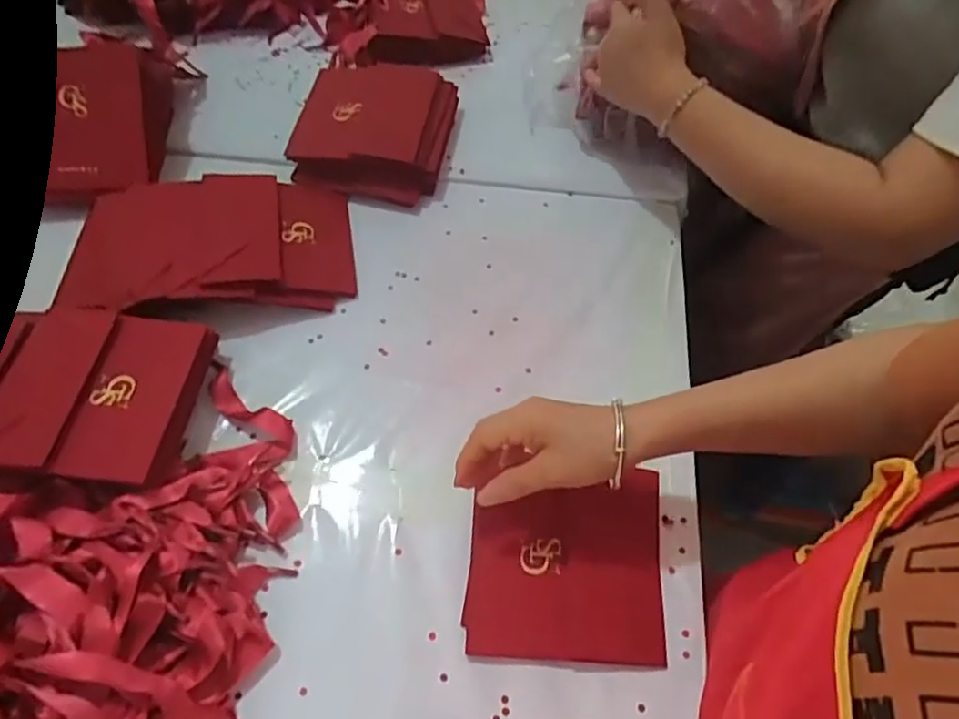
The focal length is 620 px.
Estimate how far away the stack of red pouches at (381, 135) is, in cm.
65.8
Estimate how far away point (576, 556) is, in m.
0.452
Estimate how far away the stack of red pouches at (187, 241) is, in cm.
57.7
